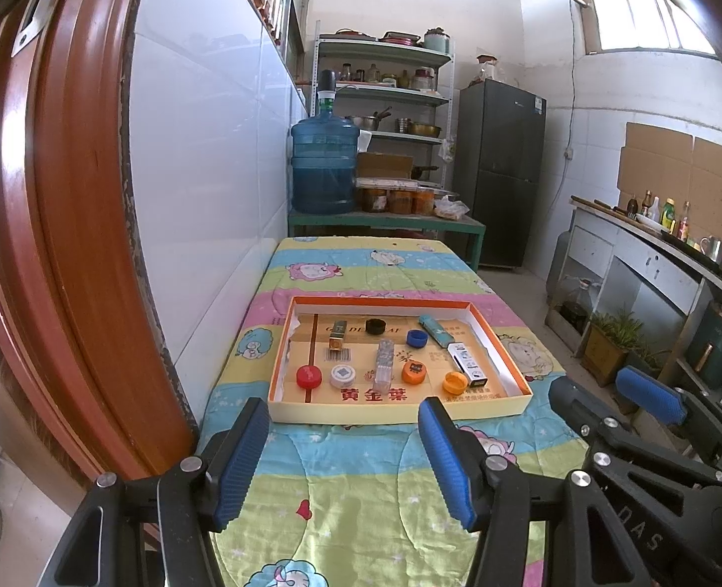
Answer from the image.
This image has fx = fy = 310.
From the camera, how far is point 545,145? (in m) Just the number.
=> 1.96
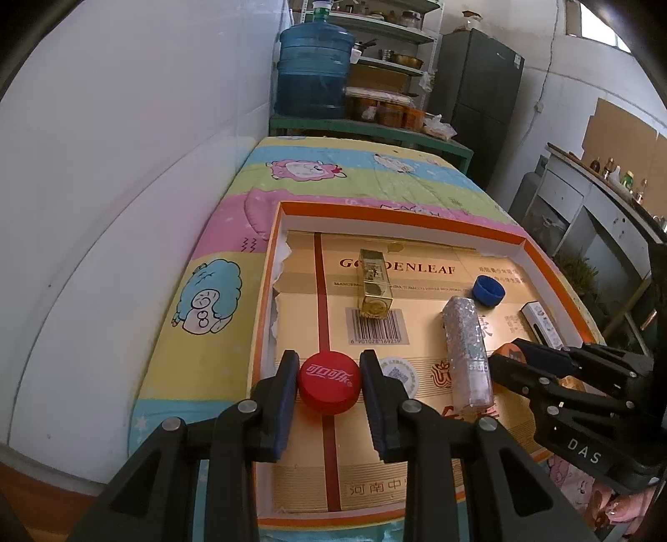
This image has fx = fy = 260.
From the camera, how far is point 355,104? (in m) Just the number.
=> 0.77
